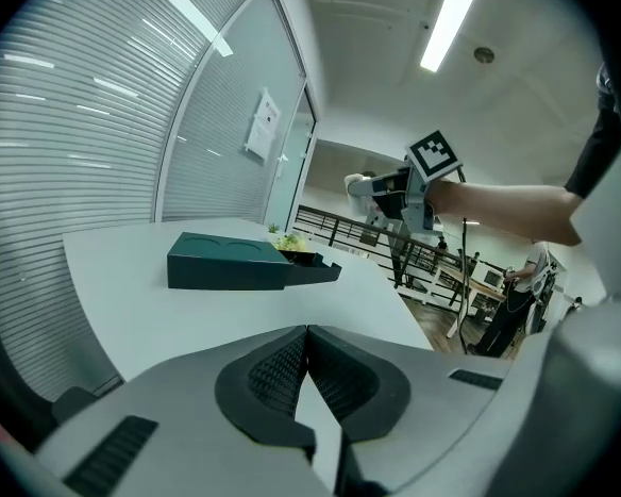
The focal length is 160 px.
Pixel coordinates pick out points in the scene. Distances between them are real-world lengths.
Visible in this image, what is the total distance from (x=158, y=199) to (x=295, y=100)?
63.54 inches

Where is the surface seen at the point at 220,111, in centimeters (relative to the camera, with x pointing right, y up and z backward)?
(-48.1, 75.0, -64.4)

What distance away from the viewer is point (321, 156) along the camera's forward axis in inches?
150.49

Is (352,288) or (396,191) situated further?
(352,288)

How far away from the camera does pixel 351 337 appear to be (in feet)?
0.29

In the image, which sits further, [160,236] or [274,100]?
[274,100]

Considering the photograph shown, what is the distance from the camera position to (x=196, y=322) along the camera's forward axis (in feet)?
0.65

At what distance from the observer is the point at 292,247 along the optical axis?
1.893 ft

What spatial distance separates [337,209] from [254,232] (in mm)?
3502

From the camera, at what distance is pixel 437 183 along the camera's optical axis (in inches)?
8.40

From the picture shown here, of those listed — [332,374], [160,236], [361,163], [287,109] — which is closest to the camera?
[332,374]

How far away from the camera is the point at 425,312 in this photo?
2218 millimetres

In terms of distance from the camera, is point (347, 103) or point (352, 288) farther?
point (347, 103)

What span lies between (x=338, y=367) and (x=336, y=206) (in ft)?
13.74

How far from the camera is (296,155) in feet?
6.69

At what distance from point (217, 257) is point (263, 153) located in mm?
1220

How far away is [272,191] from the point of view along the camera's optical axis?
1.58 meters

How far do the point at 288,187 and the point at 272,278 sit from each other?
204.0 cm

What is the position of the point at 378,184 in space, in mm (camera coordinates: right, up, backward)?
(114, 107, -250)

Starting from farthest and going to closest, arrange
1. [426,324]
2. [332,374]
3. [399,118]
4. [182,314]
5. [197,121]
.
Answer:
[399,118] > [426,324] > [197,121] > [182,314] > [332,374]

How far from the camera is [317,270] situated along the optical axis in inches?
17.28

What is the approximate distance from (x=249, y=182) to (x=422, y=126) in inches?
116.52

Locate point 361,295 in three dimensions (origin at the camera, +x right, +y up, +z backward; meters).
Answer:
(0.150, -0.139, -0.458)
